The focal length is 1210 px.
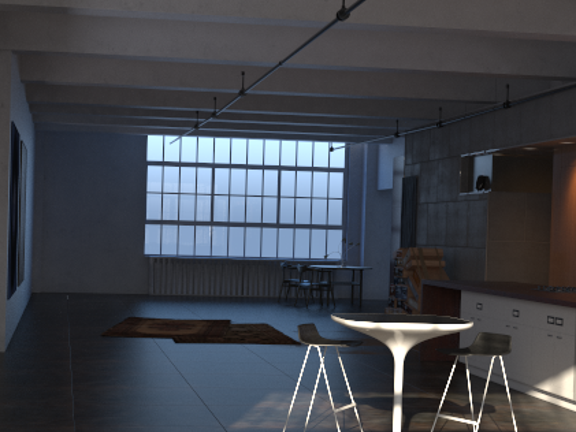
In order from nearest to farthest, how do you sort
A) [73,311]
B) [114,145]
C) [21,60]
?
[21,60], [73,311], [114,145]

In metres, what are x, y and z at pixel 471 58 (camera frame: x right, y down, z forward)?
(2.20, -1.90, 14.79)

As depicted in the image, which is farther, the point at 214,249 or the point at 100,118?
the point at 214,249

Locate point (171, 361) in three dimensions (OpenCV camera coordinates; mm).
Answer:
(-1293, 1622, 13379)

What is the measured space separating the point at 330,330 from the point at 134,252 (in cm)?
951

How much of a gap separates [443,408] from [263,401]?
5.11 ft

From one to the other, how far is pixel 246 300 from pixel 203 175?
3288mm

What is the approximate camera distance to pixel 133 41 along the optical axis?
14041mm

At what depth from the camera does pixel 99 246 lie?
26.9m

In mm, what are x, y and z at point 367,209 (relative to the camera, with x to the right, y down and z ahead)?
(1794, -130, 27630)

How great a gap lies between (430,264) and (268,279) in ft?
31.2

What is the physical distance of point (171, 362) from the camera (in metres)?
13.3

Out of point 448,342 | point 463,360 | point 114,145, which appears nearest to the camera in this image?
point 463,360

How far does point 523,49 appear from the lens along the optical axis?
14.9m

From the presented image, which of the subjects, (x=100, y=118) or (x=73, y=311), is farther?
(x=100, y=118)

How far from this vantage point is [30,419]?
908 cm

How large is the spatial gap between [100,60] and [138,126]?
6877 millimetres

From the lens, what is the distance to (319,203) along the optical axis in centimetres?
2794

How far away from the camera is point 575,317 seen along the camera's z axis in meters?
10.4

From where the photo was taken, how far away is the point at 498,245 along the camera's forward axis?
57.1 ft

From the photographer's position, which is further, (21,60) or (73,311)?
(73,311)

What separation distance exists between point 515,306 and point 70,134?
55.1ft

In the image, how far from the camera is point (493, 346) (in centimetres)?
823
